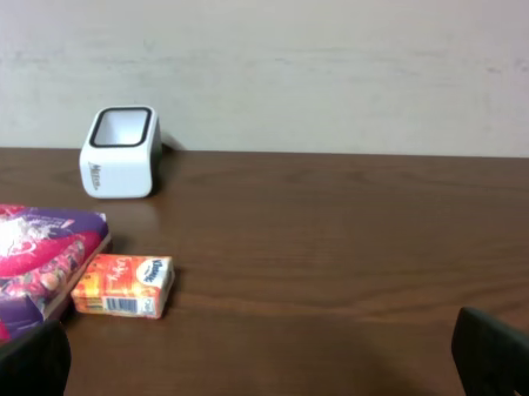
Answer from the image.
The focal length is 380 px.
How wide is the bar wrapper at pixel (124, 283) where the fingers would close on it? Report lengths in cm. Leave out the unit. 5.0
